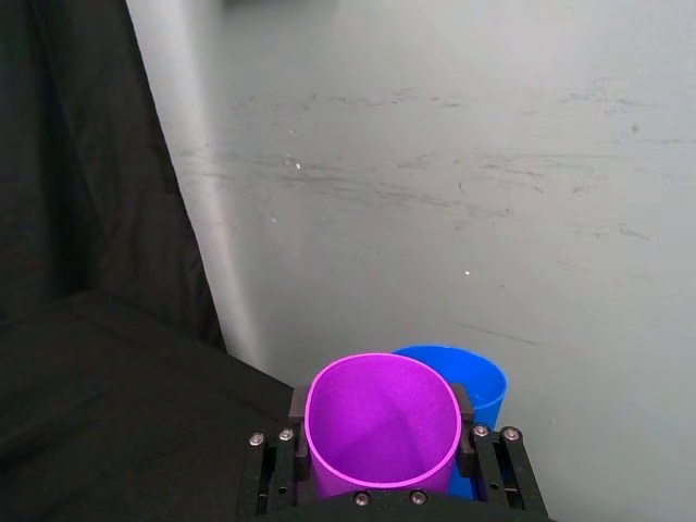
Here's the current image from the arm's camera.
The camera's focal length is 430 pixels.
Of pixel 22,505 and pixel 572,109, the one nearer the lens is pixel 22,505.
Of pixel 461,98 and pixel 430,412, the one nearer the lens is pixel 430,412.
Of pixel 327,201 and pixel 307,355, the one nearer the lens is pixel 327,201.
From the viewpoint of this photo, pixel 353,388 is 16.5 centimetres away.
Pixel 461,98 and pixel 307,355 are 63.9 centimetres apart.
